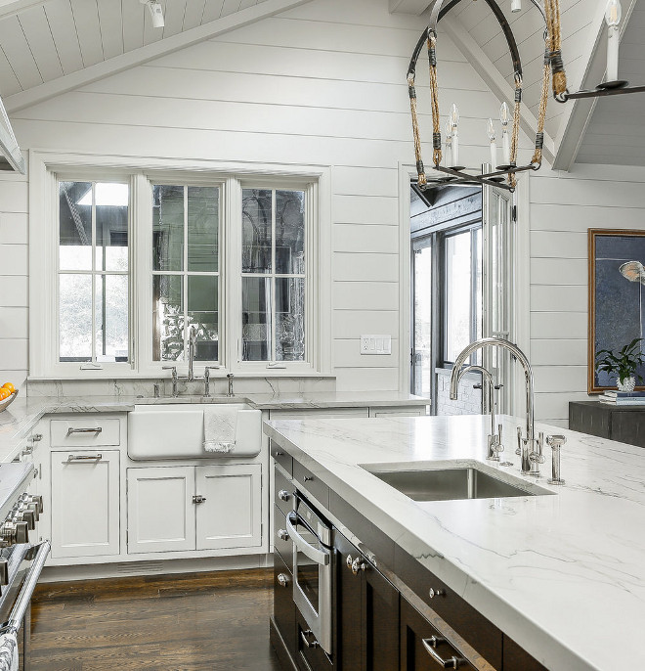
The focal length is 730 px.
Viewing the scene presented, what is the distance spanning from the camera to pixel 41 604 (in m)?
3.44

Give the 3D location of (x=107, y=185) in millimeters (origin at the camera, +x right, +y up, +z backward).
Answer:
(-1265, 881, -4312)

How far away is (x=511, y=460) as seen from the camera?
209 cm

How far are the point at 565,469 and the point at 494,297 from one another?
9.39 feet

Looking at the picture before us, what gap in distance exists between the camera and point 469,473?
83.8 inches

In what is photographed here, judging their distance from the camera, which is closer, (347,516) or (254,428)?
(347,516)

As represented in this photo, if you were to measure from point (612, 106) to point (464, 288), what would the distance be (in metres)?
2.39

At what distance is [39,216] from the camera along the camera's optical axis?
408 cm

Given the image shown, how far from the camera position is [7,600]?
1.49 meters

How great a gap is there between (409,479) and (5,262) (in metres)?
2.89

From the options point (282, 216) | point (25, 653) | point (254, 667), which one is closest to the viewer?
point (25, 653)

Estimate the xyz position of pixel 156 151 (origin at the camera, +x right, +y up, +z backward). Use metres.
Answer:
(-0.95, 1.06, -4.22)

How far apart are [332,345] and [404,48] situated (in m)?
1.92

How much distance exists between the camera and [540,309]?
15.4 ft

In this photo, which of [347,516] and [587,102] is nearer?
[347,516]

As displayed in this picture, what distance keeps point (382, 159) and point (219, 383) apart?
1.69 meters

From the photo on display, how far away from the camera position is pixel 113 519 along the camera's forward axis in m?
3.76

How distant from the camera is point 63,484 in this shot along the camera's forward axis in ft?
12.2

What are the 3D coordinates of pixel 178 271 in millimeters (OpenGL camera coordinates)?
(-858, 381, -4375)

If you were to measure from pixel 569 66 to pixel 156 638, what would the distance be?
3.61 metres

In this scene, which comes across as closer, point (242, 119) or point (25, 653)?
point (25, 653)

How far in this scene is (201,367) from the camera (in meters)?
4.36

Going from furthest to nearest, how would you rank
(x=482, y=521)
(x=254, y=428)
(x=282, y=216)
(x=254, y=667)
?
(x=282, y=216)
(x=254, y=428)
(x=254, y=667)
(x=482, y=521)
